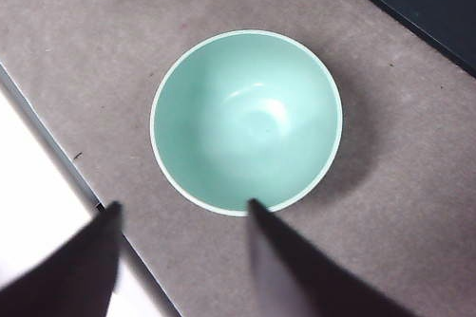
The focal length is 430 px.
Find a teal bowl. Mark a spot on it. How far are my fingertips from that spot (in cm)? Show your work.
Where the fingertips would meet: pixel (185, 214), depth: about 12.3 cm
Teal bowl: pixel (245, 122), depth: about 32.2 cm
Forward = object depth - fingertip depth = 32.2 - 12.3 = 19.9 cm
Right of the fingertips: about 4.7 cm
Down from the fingertips: about -2.1 cm
Total distance = sqrt(forward^2 + right^2 + down^2) = sqrt(19.9^2 + 4.7^2 + (-2.1)^2) = 20.6 cm
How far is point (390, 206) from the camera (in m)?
0.278
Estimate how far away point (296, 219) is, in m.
0.294
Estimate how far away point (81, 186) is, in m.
0.352
